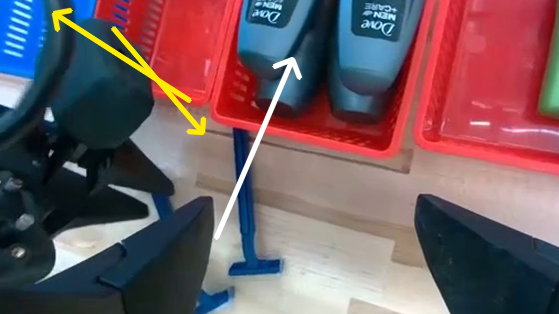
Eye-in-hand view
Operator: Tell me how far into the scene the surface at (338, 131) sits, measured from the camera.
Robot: about 24.4 centimeters
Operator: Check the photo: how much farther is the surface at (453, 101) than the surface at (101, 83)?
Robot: about 7.1 centimeters
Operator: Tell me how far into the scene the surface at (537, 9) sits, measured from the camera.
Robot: about 21.3 centimeters
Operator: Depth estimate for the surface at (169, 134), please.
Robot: about 30.1 centimeters
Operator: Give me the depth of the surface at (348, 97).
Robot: about 20.4 centimeters
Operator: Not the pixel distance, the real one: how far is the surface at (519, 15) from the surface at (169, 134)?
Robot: about 26.3 centimeters
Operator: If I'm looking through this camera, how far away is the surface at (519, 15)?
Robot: about 21.6 centimeters
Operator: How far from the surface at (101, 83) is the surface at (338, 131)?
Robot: about 14.7 centimeters
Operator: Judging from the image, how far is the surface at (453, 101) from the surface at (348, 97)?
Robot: about 7.5 centimeters
